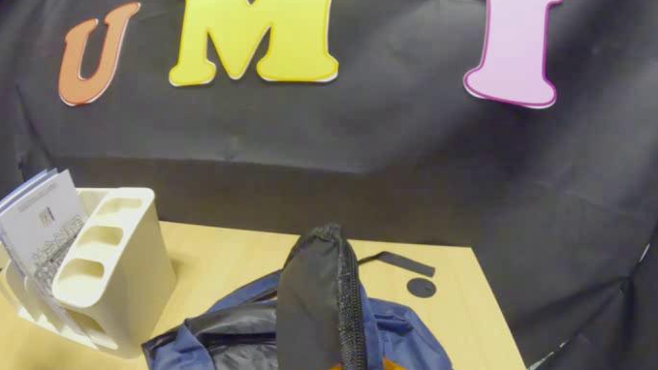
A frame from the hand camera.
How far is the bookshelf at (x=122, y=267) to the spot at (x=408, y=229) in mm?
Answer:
Approx. 551 mm.
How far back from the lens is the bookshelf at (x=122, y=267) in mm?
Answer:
Approx. 360 mm.
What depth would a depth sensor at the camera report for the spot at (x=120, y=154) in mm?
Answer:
Approx. 666 mm.
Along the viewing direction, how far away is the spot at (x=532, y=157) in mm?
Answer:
Approx. 525 mm.
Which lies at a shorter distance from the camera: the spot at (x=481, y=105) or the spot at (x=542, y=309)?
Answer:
The spot at (x=481, y=105).
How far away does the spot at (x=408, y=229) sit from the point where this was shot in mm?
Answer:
Approx. 664 mm.
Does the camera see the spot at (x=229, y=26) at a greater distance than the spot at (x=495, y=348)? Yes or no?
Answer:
Yes.
